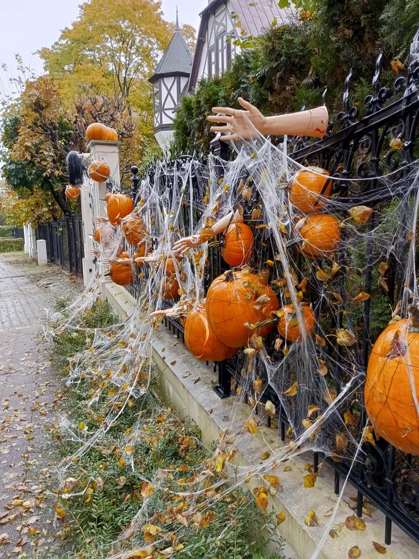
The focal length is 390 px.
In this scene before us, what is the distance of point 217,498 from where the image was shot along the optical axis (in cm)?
215

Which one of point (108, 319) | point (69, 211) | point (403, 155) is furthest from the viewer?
point (69, 211)

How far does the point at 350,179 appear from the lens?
1.75 metres

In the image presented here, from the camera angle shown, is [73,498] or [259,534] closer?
[259,534]

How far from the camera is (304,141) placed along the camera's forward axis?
7.42ft

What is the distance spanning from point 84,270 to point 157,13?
67.8 ft

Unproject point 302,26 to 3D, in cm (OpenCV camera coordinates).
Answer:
(103, -279, 432)

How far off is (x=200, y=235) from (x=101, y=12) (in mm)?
25362

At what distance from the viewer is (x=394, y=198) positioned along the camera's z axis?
1617mm

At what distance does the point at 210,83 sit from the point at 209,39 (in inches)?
461

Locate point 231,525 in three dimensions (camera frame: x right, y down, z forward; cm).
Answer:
(12, 128, 204)

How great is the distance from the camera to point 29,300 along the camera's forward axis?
36.7ft

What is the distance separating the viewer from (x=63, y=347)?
582cm

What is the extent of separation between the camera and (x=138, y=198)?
5.57 meters

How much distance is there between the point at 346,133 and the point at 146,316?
10.3 feet

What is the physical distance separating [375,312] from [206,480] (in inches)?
57.0

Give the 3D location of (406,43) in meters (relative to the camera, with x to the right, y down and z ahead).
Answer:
(1.46, -1.75, 2.90)

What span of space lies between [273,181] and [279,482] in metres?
1.56

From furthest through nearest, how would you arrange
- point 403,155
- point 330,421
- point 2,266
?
point 2,266
point 330,421
point 403,155

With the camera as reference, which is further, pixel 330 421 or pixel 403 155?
pixel 330 421

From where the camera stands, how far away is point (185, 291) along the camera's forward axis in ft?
12.4

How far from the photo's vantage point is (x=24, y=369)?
19.2 ft

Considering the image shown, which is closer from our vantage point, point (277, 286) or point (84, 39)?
point (277, 286)
